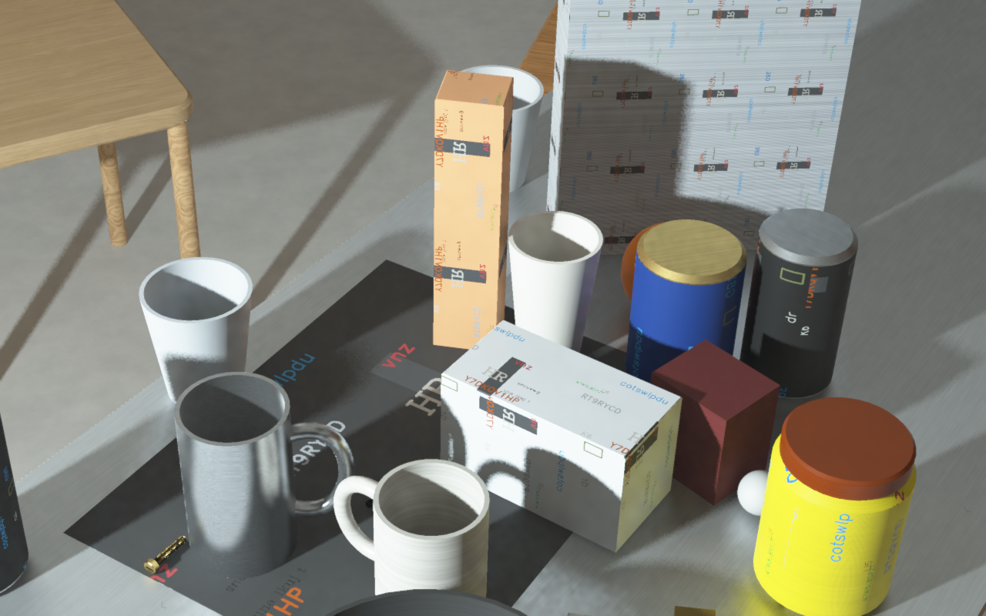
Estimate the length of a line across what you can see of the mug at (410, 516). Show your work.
Real size ≈ 7.5 cm
Endpoints: (409, 589), (412, 461)
Apparent size = √((412 - 409)² + (589 - 461)²) = 128 px
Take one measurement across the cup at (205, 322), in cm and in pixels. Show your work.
Real size ≈ 6.8 cm
Endpoints: (151, 339), (249, 309)
Apparent size = √((249 - 151)² + (339 - 309)²) = 102 px
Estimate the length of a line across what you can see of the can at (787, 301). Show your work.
Real size ≈ 6.5 cm
Endpoints: (749, 294), (844, 313)
Apparent size = √((844 - 749)² + (313 - 294)²) = 97 px
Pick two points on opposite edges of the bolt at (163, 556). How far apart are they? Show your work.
Real size ≈ 3.3 cm
Endpoints: (146, 570), (186, 538)
Apparent size = √((186 - 146)² + (570 - 538)²) = 51 px
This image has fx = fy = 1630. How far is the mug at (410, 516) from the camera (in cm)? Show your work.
Distance from the camera = focal length × real size / apparent size = 1630 × 7.5 / 128 = 95.5 cm
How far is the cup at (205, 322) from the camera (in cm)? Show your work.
Distance from the camera = focal length × real size / apparent size = 1630 × 6.8 / 102 = 108.7 cm
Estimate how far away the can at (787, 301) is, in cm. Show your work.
Distance from the camera = focal length × real size / apparent size = 1630 × 6.5 / 97 = 109.2 cm
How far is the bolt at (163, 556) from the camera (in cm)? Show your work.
Distance from the camera = focal length × real size / apparent size = 1630 × 3.3 / 51 = 105.5 cm
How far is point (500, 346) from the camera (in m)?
1.048
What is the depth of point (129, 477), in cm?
105.7
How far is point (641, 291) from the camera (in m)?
1.094
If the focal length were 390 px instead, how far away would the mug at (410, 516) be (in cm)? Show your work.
Distance from the camera = focal length × real size / apparent size = 390 × 7.5 / 128 = 22.9 cm
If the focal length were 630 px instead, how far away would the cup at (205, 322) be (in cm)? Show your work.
Distance from the camera = focal length × real size / apparent size = 630 × 6.8 / 102 = 42.0 cm
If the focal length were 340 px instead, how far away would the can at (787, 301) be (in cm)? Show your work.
Distance from the camera = focal length × real size / apparent size = 340 × 6.5 / 97 = 22.8 cm
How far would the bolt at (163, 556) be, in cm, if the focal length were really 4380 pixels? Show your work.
Distance from the camera = focal length × real size / apparent size = 4380 × 3.3 / 51 = 283.4 cm
